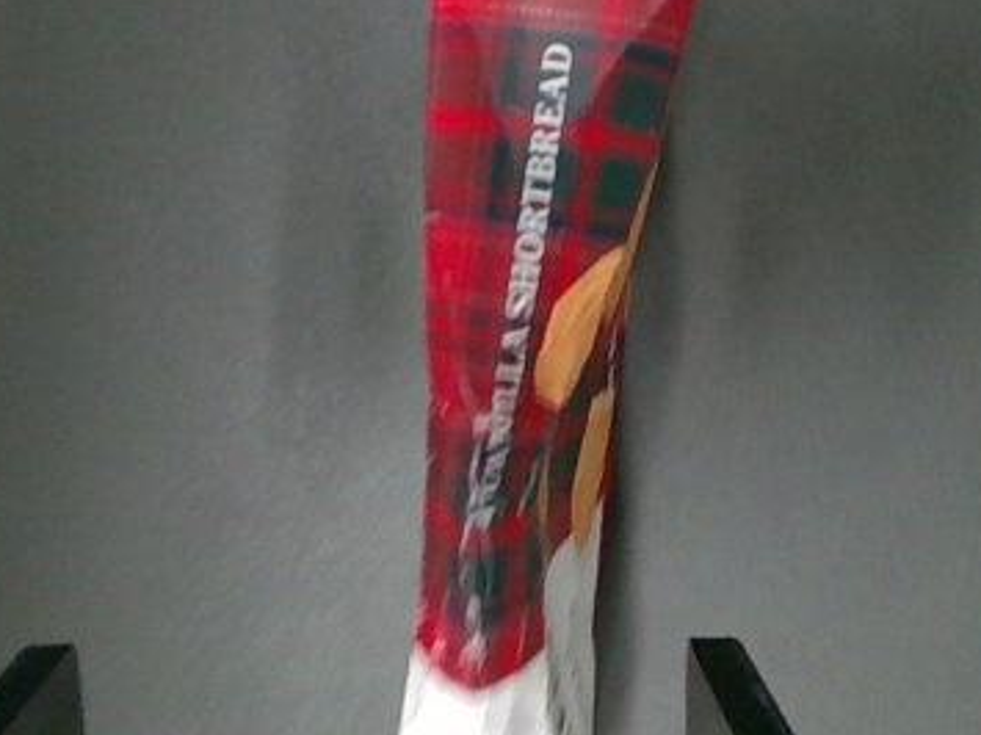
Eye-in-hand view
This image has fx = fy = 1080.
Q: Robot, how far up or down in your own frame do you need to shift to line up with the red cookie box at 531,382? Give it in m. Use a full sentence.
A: In the gripper's frame, the red cookie box at 531,382 sits relative to its pointing line, up or down, at 0.039 m up.
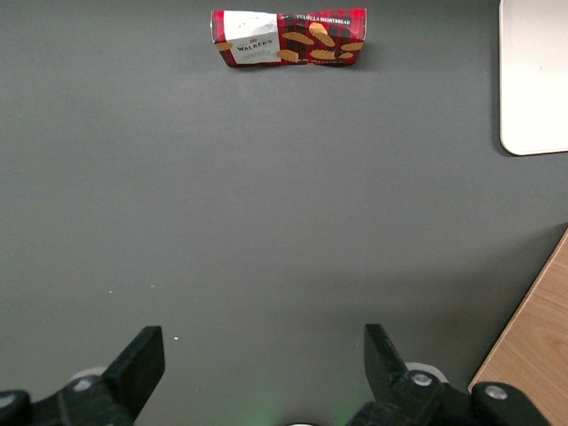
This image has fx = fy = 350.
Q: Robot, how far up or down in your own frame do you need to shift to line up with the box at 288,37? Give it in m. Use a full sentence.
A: In the gripper's frame, the box at 288,37 sits relative to its pointing line, up or down, at 0.242 m up.
